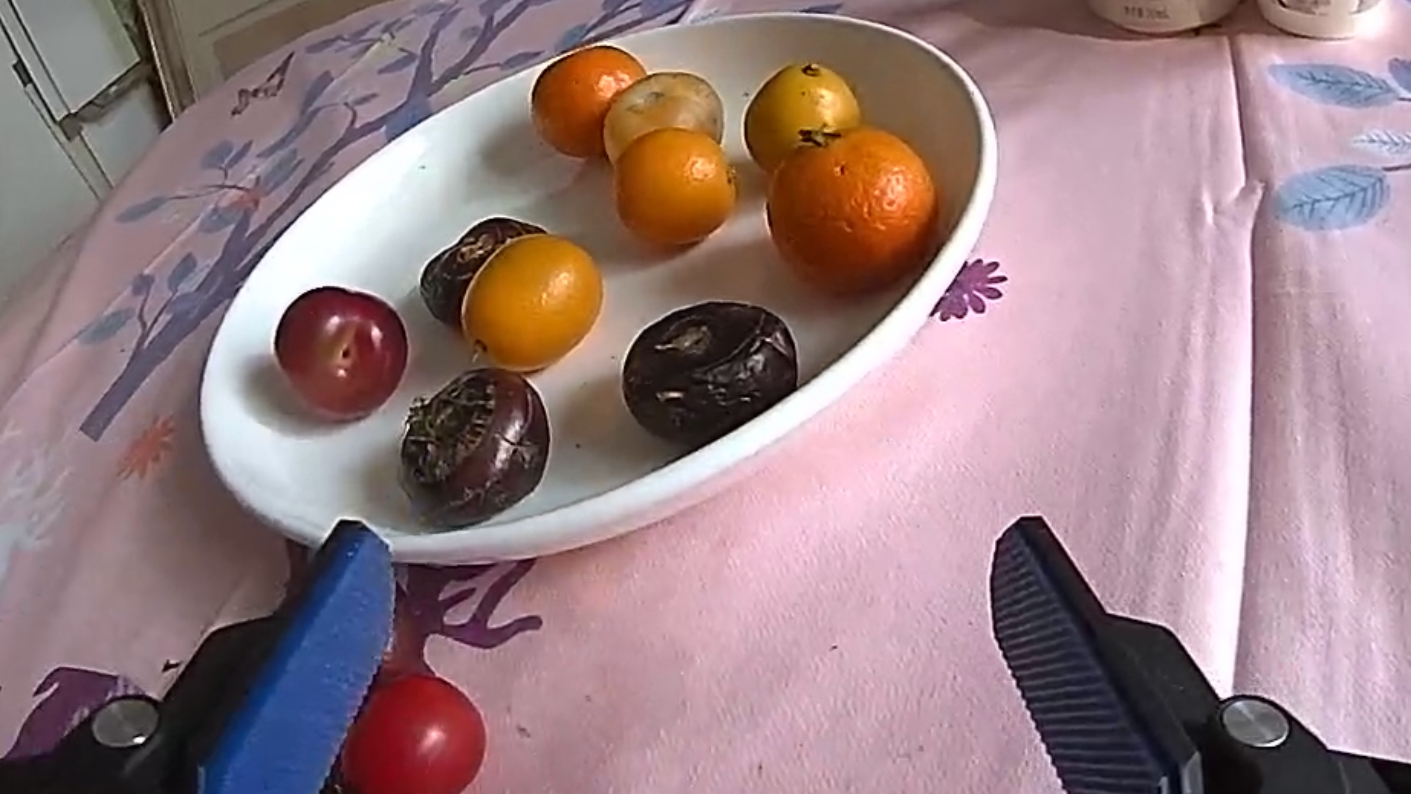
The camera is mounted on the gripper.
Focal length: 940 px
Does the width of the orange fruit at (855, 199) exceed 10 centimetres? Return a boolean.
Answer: false
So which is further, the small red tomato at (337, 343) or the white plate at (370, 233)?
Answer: the white plate
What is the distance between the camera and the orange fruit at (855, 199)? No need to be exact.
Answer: 23 centimetres
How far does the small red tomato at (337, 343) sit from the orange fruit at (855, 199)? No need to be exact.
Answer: 15 centimetres
